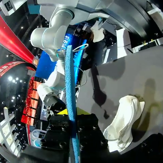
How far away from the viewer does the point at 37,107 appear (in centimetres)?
531.5

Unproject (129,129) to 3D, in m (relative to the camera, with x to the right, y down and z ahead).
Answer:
(0.177, 0.169, 0.170)

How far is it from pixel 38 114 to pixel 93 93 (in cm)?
677.4

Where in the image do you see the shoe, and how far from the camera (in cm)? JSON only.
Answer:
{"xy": [124, 123], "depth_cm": 19.1}

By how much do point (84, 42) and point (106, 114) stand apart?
2661 millimetres

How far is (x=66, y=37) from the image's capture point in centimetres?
219.2

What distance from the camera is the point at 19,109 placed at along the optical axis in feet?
14.633

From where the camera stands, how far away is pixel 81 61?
2.454 metres

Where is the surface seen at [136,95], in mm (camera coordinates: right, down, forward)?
(255, 62, 252)

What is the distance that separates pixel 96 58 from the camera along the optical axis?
96.81 inches

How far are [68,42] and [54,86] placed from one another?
2.335 m

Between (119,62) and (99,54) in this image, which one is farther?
(99,54)

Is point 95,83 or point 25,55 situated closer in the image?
point 95,83

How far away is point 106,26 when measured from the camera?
801 mm

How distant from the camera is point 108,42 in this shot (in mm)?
1860

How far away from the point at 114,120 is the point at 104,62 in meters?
1.880

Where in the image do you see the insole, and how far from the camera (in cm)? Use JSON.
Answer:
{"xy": [70, 85], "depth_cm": 7.3}

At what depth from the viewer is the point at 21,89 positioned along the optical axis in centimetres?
491.4

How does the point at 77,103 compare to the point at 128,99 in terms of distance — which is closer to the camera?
the point at 128,99
